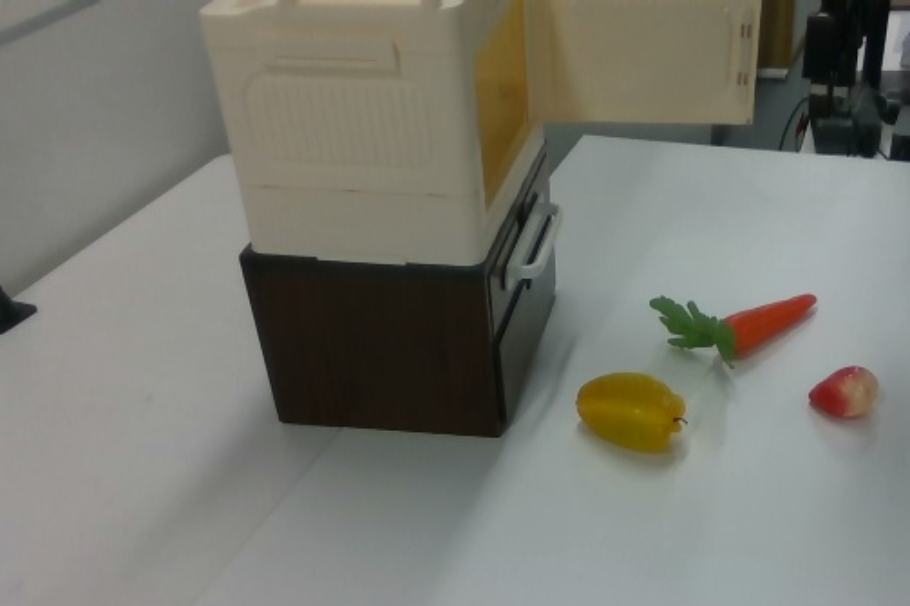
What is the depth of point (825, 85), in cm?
107.7
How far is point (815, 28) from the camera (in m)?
1.04
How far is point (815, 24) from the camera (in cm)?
103.7
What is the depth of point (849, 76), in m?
1.16
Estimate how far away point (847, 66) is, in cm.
115.8
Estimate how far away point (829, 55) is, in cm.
104.4
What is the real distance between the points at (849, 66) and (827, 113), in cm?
9.4
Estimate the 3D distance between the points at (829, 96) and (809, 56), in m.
0.05
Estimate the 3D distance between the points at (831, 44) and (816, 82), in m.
0.04
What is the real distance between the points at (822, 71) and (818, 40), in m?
0.03
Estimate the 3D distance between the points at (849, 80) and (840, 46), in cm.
10.2
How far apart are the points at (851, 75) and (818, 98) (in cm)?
10.1
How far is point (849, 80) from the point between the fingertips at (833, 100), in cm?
4.4
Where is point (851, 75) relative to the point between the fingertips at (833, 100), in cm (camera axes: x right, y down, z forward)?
2.4, -3.3, 2.1
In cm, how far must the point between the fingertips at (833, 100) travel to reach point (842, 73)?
4.6
